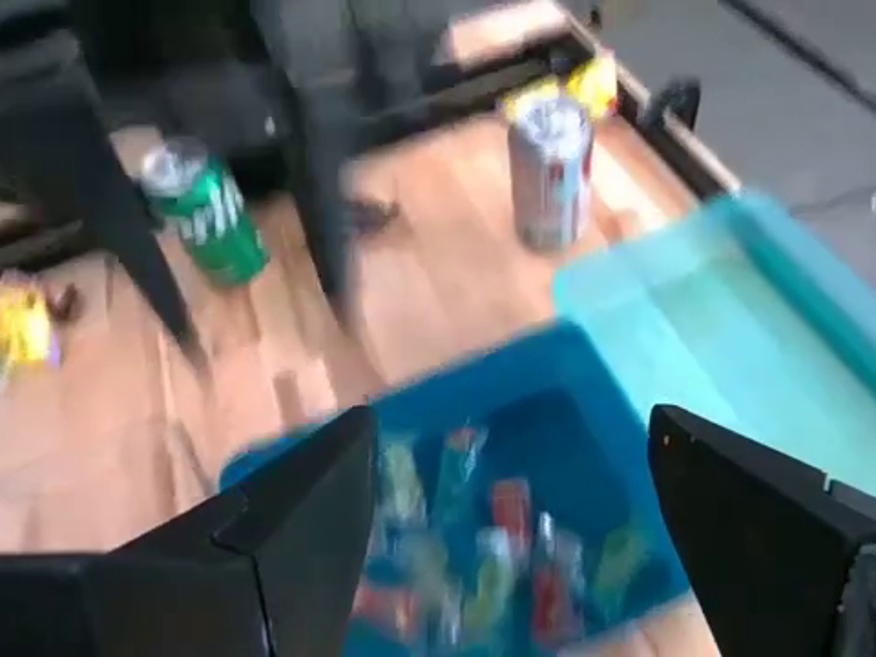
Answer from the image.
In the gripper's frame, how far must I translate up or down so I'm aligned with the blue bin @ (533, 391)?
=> 14.7 cm down
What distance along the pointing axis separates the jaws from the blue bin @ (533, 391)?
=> 30.9 cm
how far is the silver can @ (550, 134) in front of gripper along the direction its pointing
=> 35.8 cm
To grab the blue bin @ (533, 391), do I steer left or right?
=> Right
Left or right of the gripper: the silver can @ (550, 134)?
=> Right
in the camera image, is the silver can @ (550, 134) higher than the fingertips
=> Yes
